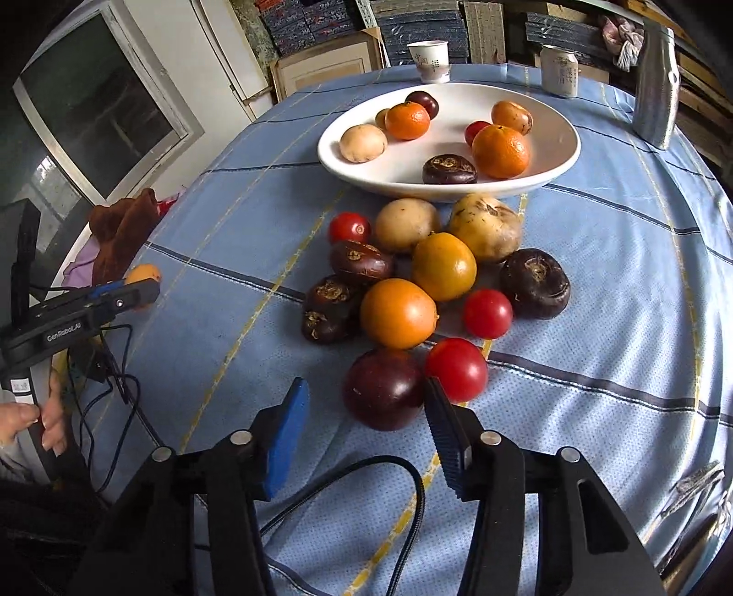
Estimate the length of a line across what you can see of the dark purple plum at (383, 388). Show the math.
Real size ≈ 3.8 cm
Endpoints: (382, 431), (384, 349)
Size in the image = √((384 - 382)² + (431 - 349)²) = 82 px
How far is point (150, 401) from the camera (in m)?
0.193
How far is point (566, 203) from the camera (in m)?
0.173
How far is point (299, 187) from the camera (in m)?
0.276
